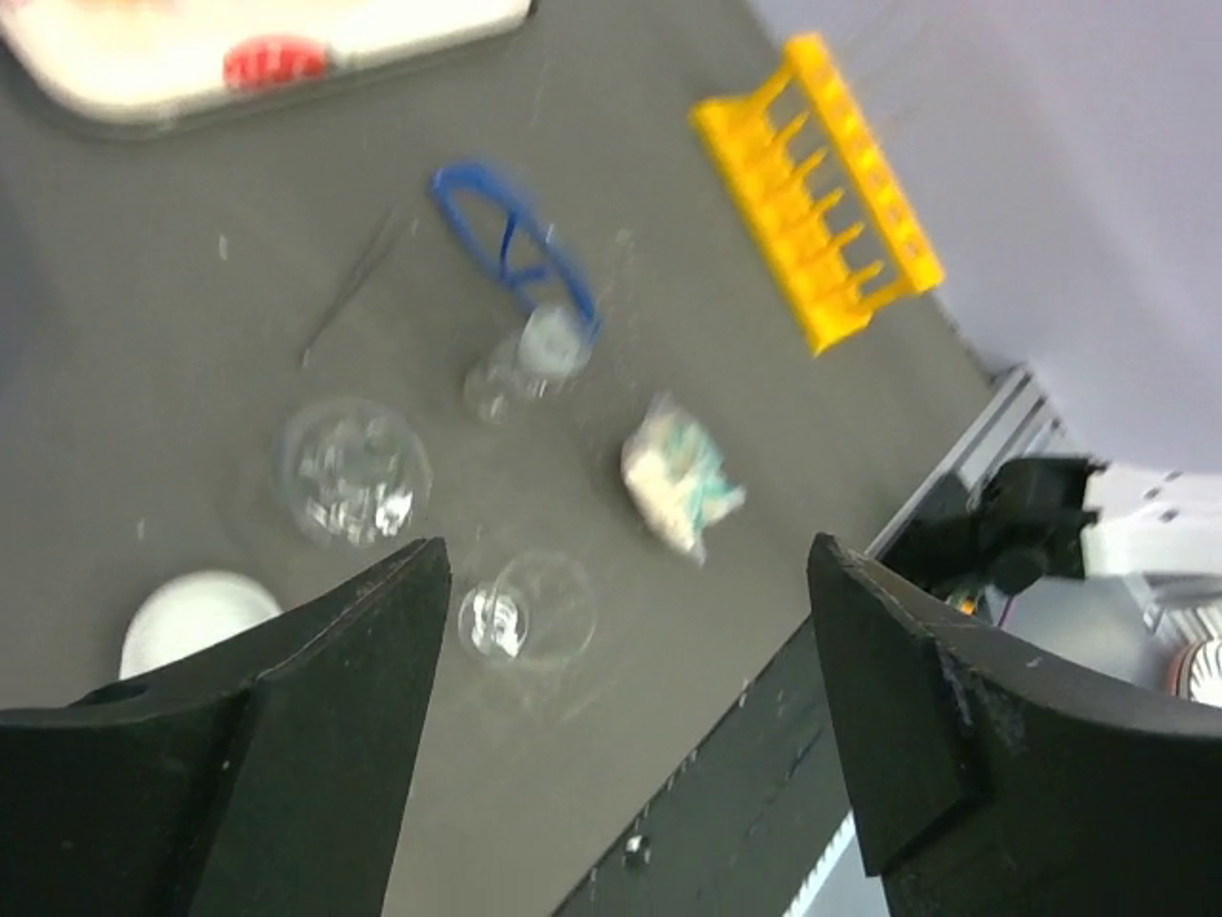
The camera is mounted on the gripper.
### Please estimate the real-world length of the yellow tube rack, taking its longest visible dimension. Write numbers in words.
Eight inches.

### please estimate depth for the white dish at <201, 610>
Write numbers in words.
Thirteen inches.

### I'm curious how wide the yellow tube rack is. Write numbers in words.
Five inches.

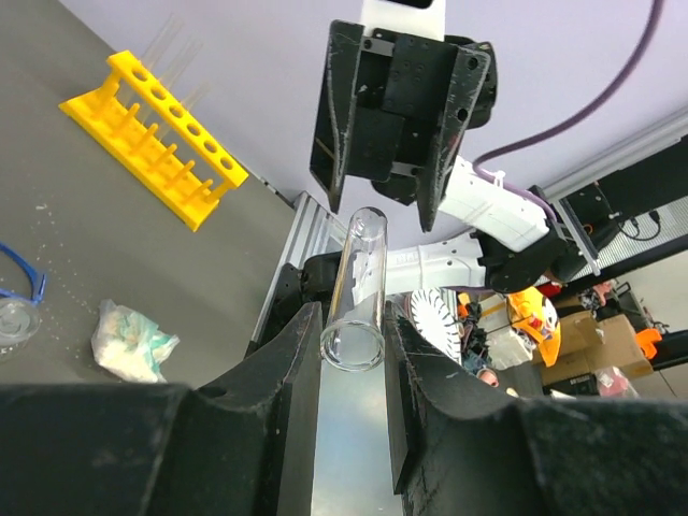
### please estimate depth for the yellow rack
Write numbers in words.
Twenty-three inches.

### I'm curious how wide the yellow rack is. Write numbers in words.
Five inches.

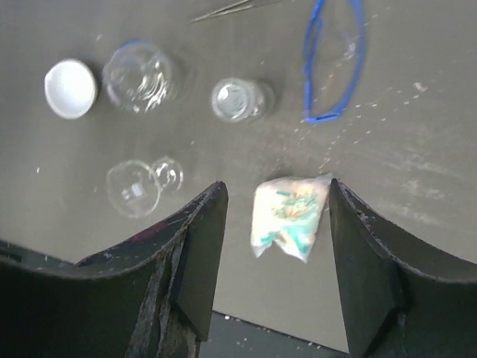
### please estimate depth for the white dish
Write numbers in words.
Sixteen inches.

